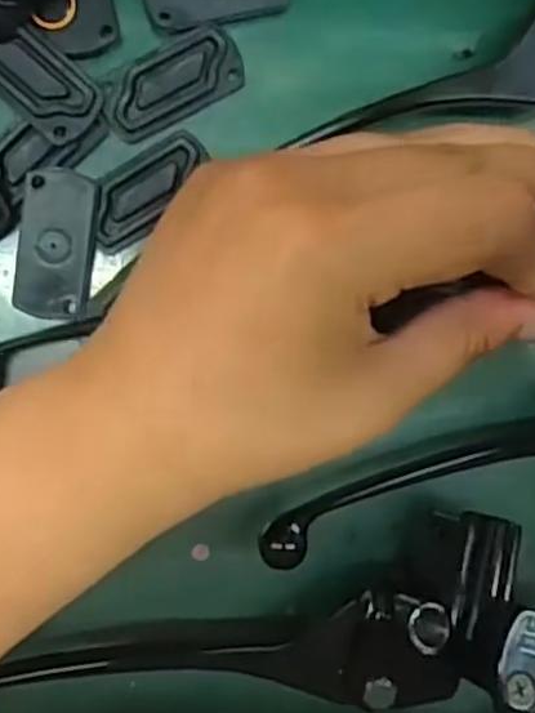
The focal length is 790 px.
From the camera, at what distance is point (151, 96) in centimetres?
25.5

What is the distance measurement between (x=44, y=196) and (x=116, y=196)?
0.077 feet

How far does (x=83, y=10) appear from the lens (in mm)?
248

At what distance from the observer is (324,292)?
6.47 inches

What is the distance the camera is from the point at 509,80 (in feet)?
0.81

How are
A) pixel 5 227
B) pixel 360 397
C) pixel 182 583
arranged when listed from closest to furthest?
pixel 360 397 → pixel 5 227 → pixel 182 583

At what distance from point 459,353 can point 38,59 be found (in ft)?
0.52

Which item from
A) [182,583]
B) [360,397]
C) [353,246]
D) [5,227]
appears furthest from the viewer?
[182,583]

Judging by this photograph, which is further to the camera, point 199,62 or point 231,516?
point 231,516

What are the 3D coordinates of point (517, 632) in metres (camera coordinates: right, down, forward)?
(0.067, 0.074, 0.218)

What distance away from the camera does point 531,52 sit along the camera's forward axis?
0.816 ft

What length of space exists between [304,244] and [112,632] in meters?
0.17

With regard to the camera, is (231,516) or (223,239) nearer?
(223,239)

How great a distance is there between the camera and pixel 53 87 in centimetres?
24.3

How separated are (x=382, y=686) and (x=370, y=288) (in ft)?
0.47

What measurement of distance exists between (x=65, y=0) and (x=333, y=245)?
0.14 metres

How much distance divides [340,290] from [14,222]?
13.3cm

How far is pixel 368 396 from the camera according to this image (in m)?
0.19

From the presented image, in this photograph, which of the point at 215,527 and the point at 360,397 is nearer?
the point at 360,397

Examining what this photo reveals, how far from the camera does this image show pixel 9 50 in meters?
0.24

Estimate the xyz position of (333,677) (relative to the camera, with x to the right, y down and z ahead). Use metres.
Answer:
(0.021, 0.103, 0.259)

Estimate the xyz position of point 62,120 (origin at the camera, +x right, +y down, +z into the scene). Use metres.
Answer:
(-0.066, -0.076, 0.248)

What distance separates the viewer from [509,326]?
8.04 inches
